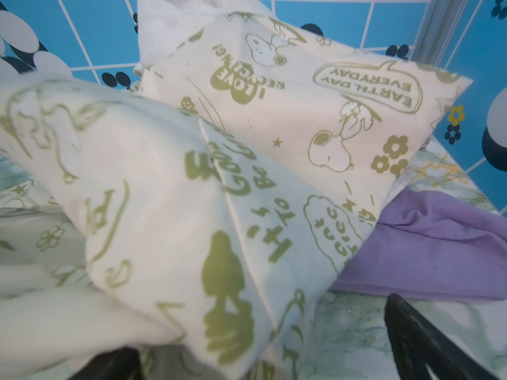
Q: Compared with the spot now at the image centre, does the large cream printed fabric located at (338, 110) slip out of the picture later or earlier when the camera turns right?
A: later
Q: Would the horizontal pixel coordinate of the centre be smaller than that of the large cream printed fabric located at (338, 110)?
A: yes
